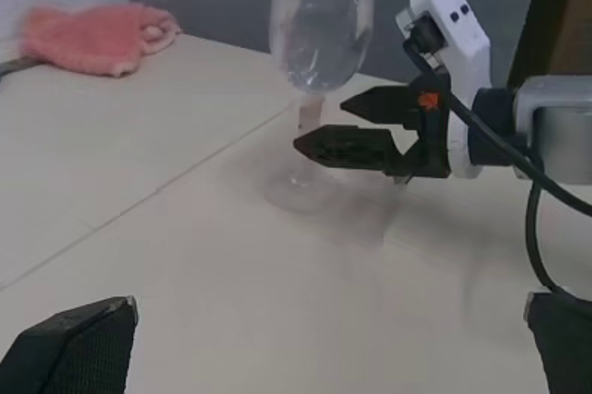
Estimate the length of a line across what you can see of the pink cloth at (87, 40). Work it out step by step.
Real size ≈ 19.4 cm
Endpoints: (21, 44), (175, 37)
Apparent size = √((175 - 21)² + (44 - 37)²) = 154 px
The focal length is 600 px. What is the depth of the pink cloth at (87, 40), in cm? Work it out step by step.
Depth = focal length · real size / apparent size = 600 · 19.4 / 154 = 75.6 cm
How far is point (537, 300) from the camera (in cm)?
10.4
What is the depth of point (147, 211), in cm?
42.8
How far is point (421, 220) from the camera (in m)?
0.44
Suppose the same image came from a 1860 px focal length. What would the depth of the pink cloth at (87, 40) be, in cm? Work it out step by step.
Depth = focal length · real size / apparent size = 1860 · 19.4 / 154 = 234.3 cm
